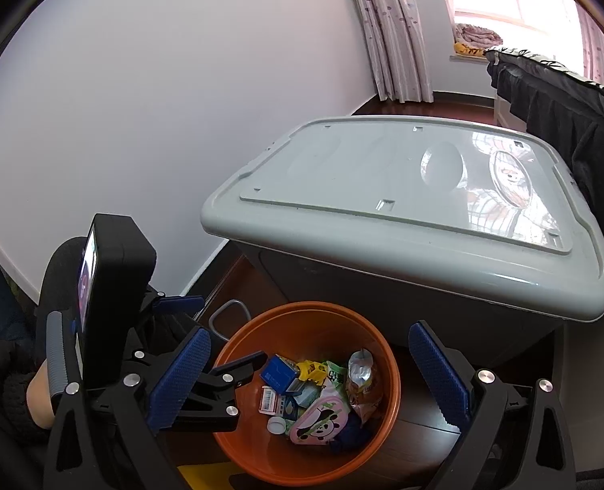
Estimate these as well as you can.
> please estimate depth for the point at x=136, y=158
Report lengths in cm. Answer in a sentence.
From where the picture was taken, the point at x=136, y=158 is about 50 centimetres away.
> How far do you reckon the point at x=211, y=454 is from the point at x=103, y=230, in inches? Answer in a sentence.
The point at x=211, y=454 and the point at x=103, y=230 sit about 22 inches from each other.
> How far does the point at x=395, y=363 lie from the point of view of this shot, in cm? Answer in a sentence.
The point at x=395, y=363 has a depth from the camera of 23 centimetres.
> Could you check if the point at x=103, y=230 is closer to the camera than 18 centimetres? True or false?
true
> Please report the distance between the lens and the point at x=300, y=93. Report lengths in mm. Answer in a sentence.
The camera is separated from the point at x=300, y=93 by 986 millimetres.
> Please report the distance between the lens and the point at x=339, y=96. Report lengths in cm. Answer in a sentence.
The point at x=339, y=96 appears at a camera distance of 128 centimetres.
